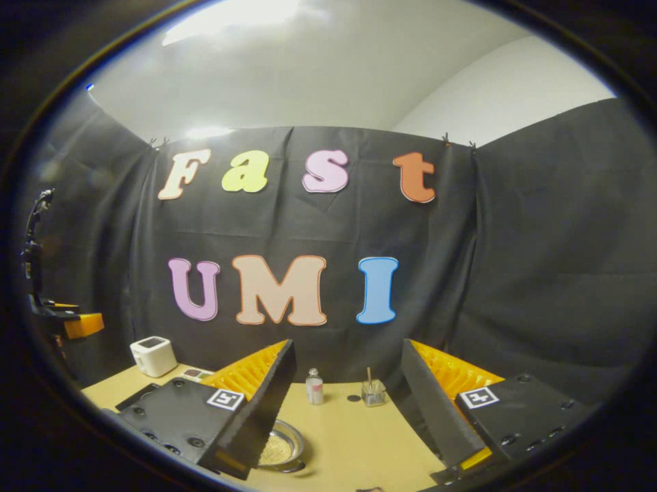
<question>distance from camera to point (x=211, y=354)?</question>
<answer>782 mm.</answer>
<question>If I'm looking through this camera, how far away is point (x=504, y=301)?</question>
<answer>628 mm.</answer>
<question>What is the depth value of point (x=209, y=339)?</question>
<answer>785 mm.</answer>
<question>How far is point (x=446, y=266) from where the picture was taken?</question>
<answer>859 mm.</answer>
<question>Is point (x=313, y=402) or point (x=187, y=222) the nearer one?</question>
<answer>Point (x=313, y=402).</answer>
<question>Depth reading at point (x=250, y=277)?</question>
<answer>805 mm.</answer>
